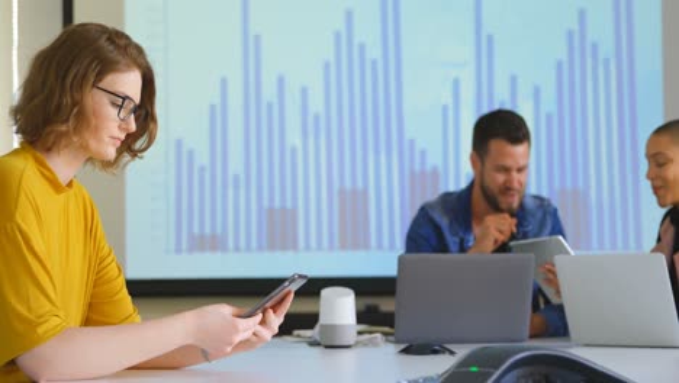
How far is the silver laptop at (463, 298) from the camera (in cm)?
289.3
